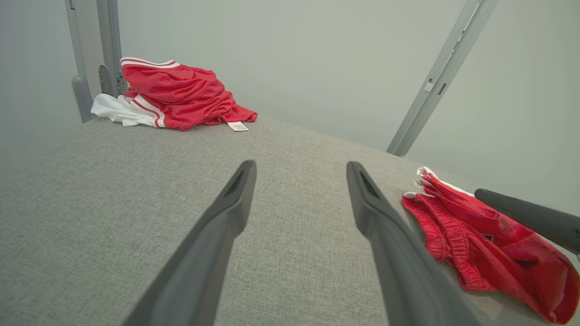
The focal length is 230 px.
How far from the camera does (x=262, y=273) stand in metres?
0.195

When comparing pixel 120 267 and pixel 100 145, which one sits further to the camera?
pixel 100 145

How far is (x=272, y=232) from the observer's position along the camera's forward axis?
22.8 cm

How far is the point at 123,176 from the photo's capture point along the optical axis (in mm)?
244

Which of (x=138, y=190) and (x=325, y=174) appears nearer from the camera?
(x=138, y=190)

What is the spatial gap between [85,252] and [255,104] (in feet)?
2.113

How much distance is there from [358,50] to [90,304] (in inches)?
28.23

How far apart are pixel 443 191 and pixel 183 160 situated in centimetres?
32.1

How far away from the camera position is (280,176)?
29.8 centimetres

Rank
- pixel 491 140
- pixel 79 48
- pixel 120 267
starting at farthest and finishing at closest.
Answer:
pixel 491 140 → pixel 79 48 → pixel 120 267

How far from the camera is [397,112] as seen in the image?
2.300 feet

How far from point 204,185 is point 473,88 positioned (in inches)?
30.71

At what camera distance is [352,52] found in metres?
0.632

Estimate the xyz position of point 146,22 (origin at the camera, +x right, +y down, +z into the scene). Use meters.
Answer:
(-0.445, -0.438, 0.672)

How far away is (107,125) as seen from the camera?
1.052 ft

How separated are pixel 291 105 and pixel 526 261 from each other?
2.114ft

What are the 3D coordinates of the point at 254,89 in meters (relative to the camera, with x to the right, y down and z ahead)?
(-0.116, -0.242, 0.732)

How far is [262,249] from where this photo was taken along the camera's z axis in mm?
211

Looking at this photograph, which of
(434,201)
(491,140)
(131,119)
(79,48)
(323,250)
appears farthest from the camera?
(491,140)

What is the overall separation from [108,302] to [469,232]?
328 millimetres

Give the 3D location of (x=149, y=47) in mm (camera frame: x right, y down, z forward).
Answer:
(-455, -378, 711)

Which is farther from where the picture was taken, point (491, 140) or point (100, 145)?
point (491, 140)

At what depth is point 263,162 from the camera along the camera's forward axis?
318 millimetres
